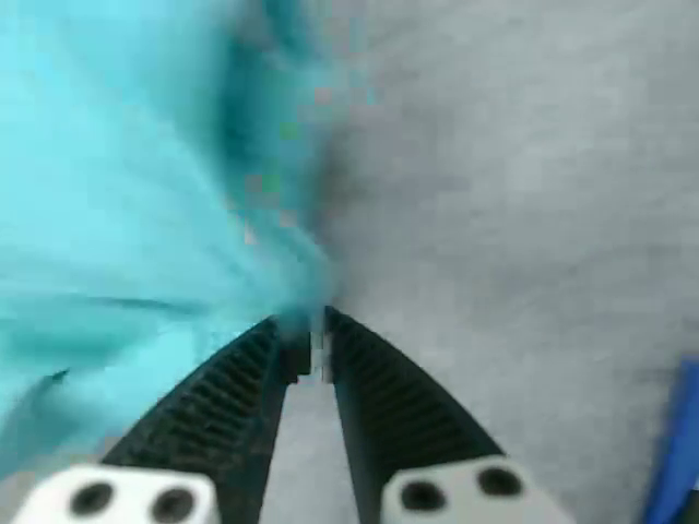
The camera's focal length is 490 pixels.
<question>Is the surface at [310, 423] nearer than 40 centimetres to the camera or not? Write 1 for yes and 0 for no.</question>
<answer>1</answer>
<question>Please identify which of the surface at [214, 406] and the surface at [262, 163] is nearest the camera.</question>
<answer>surface at [214, 406]</answer>
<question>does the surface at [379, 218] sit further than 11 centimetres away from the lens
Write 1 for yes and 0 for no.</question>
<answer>1</answer>
